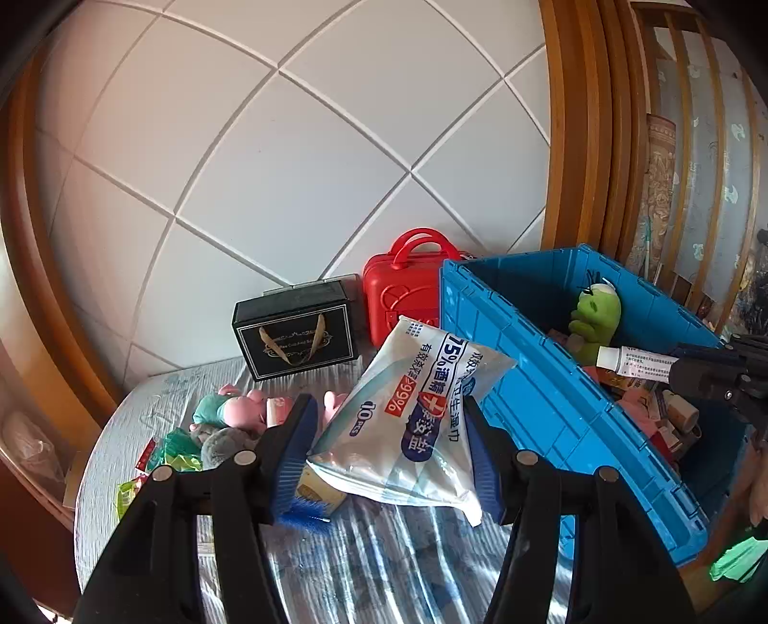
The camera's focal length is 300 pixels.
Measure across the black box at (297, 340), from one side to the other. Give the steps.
Physical size: about 20.9 cm
Opposite edges: (286, 288), (304, 370)
Size in pixels = sqrt((304 - 286)^2 + (370 - 288)^2) = 84 px
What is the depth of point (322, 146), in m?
0.575
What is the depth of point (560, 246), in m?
0.783
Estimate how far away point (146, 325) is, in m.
0.651
